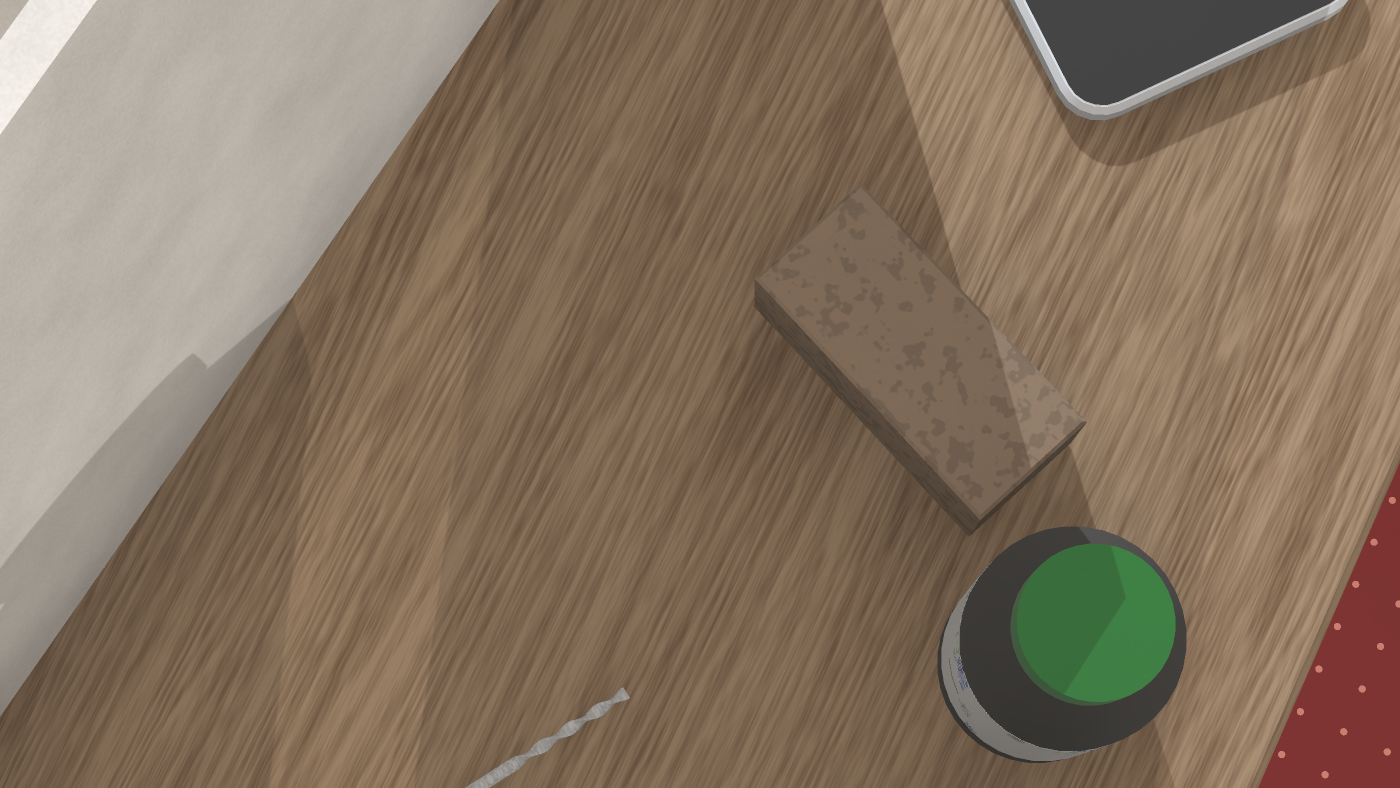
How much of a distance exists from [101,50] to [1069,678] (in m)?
0.213

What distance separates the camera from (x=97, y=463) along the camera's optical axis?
61.0 centimetres

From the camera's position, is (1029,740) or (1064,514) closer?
(1029,740)

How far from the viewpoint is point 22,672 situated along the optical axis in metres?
0.654

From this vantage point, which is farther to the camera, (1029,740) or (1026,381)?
(1026,381)

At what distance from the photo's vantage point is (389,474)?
26.24 inches

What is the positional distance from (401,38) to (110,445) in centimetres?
10.9

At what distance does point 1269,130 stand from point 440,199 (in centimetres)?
19.6

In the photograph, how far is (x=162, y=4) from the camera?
48.5cm

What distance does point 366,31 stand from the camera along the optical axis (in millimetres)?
601

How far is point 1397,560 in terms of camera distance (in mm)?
1386

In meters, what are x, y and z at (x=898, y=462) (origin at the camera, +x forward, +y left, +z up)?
(0.665, -0.046, -0.016)

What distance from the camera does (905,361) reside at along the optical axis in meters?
0.634

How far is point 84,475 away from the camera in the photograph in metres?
0.606

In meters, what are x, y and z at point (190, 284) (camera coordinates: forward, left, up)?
(0.594, 0.105, 0.023)

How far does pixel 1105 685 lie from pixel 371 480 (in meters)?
0.201
